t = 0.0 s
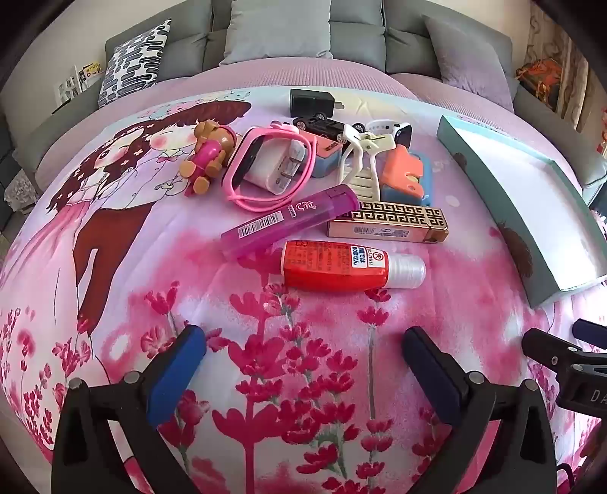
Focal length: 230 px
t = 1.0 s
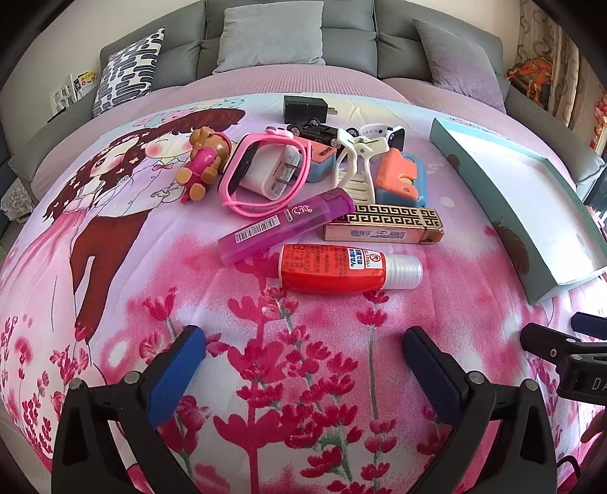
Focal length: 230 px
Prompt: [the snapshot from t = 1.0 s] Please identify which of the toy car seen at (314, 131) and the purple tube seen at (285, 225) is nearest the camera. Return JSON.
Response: {"value": "purple tube"}

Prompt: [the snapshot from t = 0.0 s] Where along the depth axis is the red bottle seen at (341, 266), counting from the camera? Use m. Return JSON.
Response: {"value_m": 0.108}

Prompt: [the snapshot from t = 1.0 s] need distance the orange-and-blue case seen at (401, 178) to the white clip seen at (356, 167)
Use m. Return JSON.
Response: {"value_m": 0.042}

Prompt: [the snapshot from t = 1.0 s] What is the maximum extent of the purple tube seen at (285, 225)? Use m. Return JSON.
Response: {"value_m": 0.080}

